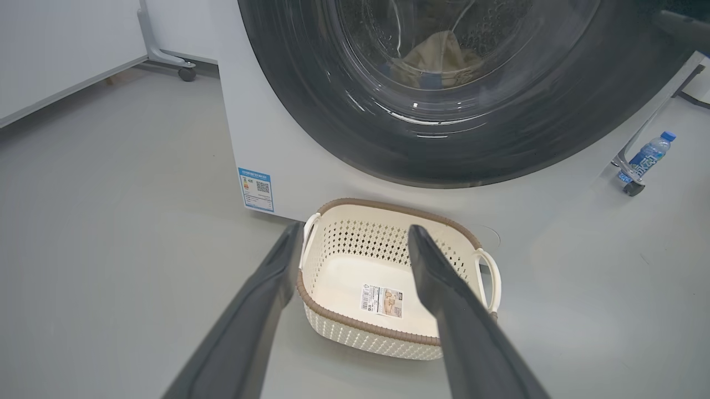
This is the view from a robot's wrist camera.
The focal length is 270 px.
### I'd like to know how much farther the white washing machine at 249,138 is than the point at 500,56 from where the camera is. Tell me briefly. It may not be in the frame, in which case answer 'None'.
11.1 centimeters behind.

### Checking: how far is the wheeled frame leg at 632,185 from the point at 113,26? Tell me briefly. It may not be in the frame, in which case answer 'None'.
Somewhere around 180.6 centimeters.

### Estimate the distance that separates the white panel at 61,50 and the point at 439,151. Tell me briefly. It may not be in the frame, in which case answer 'None'.
Close to 104.4 centimeters.

